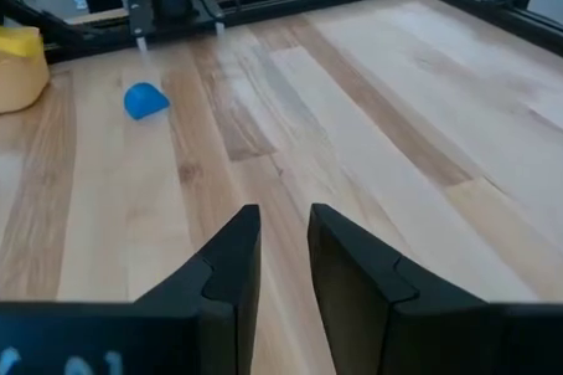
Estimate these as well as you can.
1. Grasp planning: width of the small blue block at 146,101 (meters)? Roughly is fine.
0.04 m
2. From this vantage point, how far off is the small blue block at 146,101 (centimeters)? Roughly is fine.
40 cm
